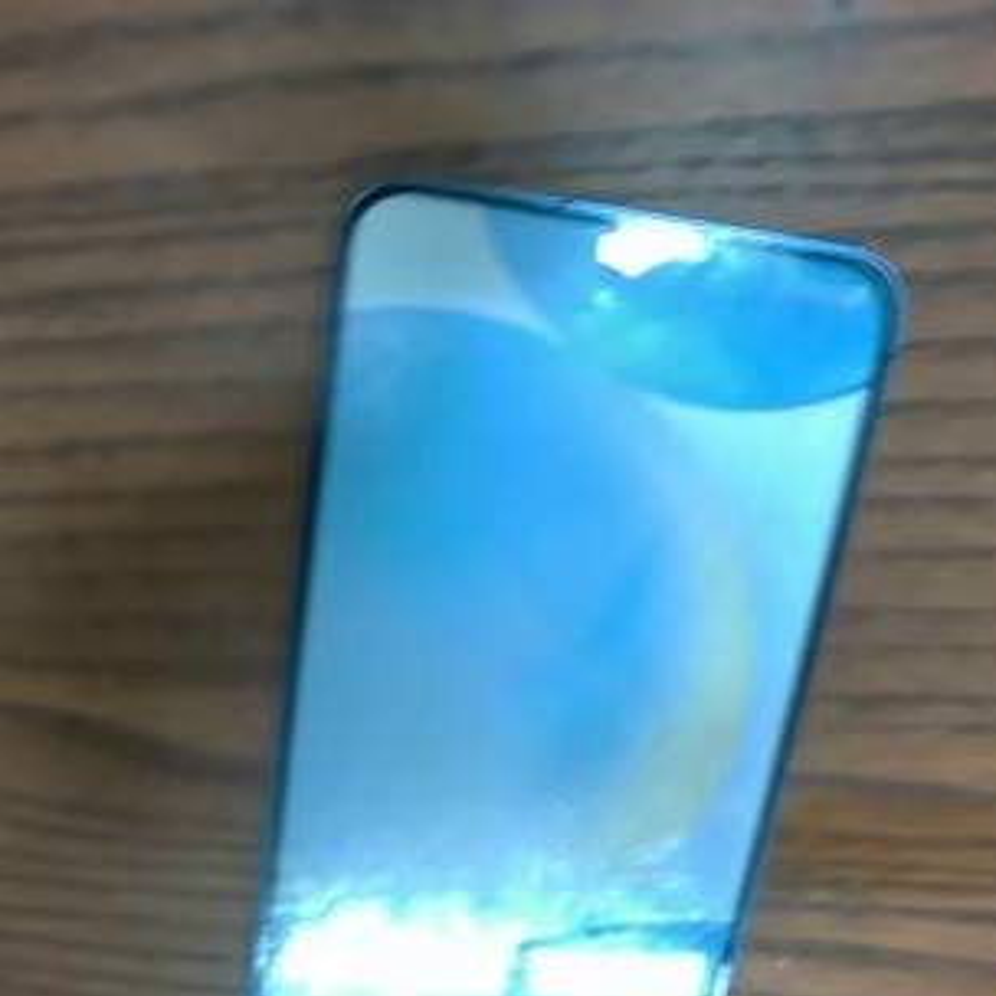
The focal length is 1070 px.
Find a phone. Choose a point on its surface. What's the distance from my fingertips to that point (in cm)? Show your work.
Where the fingertips would meet: at (460, 968), depth ≈ 9.5 cm
Phone: at (604, 381), depth ≈ 14.3 cm
Ahead = object depth - fingertip depth = 14.3 - 9.5 = 4.8 cm
Right of the fingertips ≈ 1.9 cm
Down from the fingertips ≈ -6.2 cm
Distance = √(ahead² + right² + down²) = √(4.8² + 1.9² + (-6.2)²) = 8.1 cm
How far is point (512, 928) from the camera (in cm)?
16.7
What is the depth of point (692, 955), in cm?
16.8
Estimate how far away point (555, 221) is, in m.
0.14
